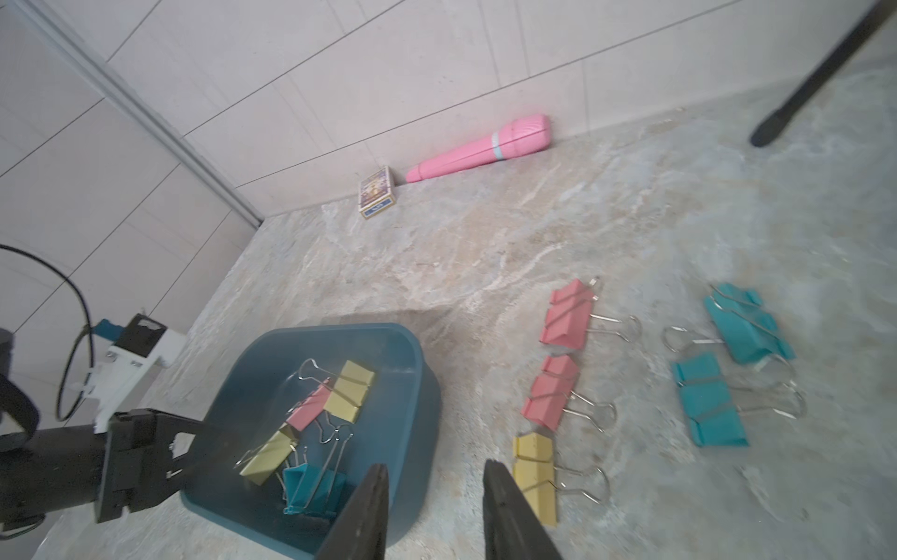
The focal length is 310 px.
Prompt: Which way is the loose clips at pixel (554, 390) from the fingertips, left or right, and how far? I need it in cm. Reply in plain English.
Response: 8.6 cm right, more or less.

Prompt: How far should the end effector advance along its axis to be level with the loose clips at pixel (554, 390)? I need it in cm. Reply in plain English.
Response: 11.5 cm or so.

